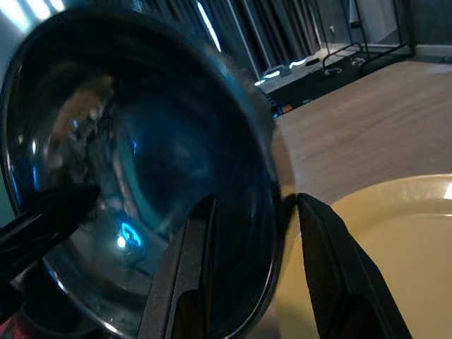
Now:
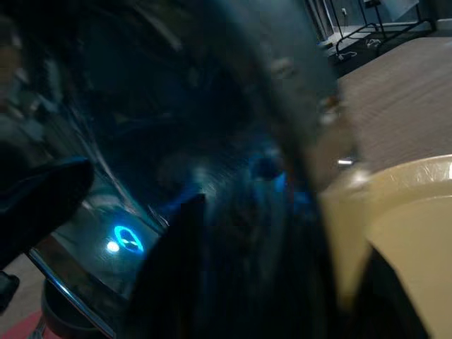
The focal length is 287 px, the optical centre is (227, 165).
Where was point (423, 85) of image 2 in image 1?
[407, 107]
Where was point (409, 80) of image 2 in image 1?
[394, 101]
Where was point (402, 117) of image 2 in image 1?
[388, 136]
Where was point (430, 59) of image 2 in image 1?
[413, 83]
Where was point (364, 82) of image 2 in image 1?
[351, 100]
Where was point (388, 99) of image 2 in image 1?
[374, 118]
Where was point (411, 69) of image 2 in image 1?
[396, 90]
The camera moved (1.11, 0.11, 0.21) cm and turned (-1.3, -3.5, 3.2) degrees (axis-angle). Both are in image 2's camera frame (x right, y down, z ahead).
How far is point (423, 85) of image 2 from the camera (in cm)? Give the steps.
Match in image 1: (407, 107)
Lens distortion: small
Without the rotation = (407, 107) rotated by (1.3, 3.5, -3.2) degrees = (430, 87)
Disparity in x = 430 - 423 = 7 px, too small to triangulate
Depth by eye: about 39.1 cm
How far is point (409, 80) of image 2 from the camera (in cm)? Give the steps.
Match in image 1: (394, 101)
Lens distortion: small
Without the rotation = (394, 101) rotated by (1.3, 3.5, -3.2) degrees = (415, 81)
Disparity in x = 415 - 409 = 6 px, too small to triangulate
Depth by eye: about 42.1 cm
